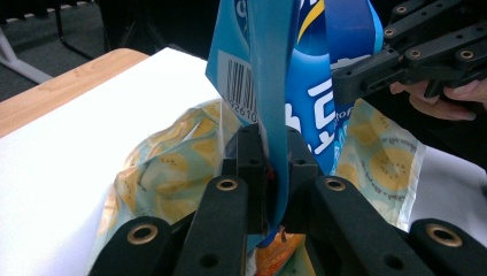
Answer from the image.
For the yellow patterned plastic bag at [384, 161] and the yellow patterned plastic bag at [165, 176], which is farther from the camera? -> the yellow patterned plastic bag at [384, 161]
